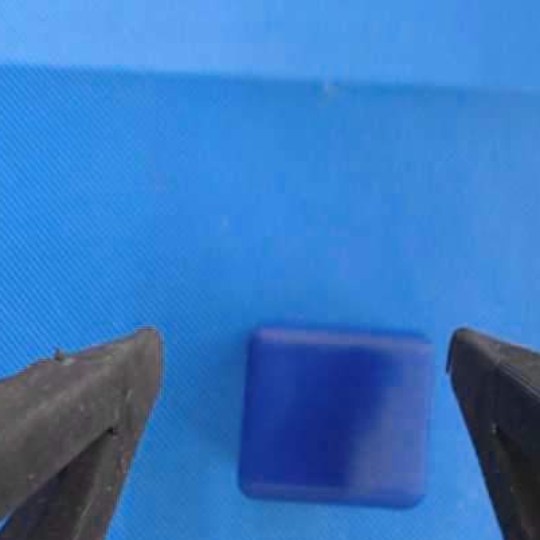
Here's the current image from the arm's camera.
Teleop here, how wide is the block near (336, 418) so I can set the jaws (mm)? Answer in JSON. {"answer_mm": 40}
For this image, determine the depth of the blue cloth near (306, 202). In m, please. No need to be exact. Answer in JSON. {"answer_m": 0.22}
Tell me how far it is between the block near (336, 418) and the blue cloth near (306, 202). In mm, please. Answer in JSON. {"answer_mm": 66}
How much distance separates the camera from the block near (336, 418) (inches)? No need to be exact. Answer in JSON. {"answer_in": 7}
